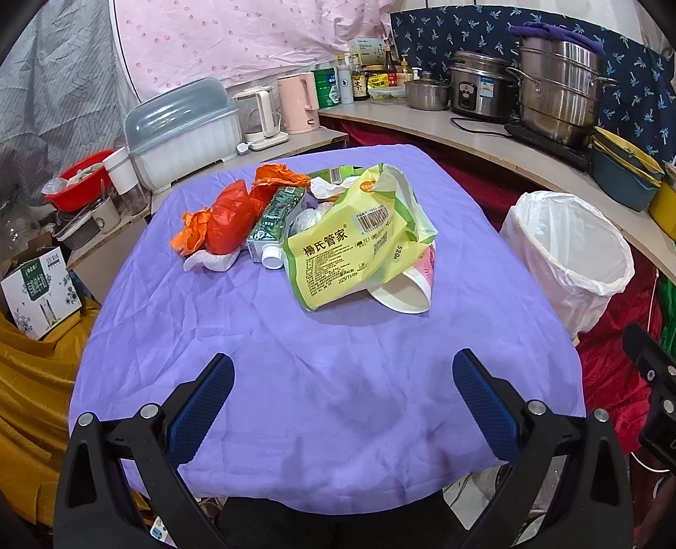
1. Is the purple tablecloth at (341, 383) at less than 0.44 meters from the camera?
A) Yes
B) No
A
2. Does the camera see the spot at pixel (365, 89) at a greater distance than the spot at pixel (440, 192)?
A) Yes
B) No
A
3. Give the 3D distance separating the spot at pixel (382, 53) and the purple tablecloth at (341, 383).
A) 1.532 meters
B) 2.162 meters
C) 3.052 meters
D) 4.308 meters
A
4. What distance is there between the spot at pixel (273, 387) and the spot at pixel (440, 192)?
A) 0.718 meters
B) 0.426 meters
B
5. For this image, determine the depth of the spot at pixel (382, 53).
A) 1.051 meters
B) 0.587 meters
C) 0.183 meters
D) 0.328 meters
A
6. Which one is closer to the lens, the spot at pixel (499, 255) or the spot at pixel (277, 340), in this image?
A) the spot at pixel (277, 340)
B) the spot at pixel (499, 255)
A
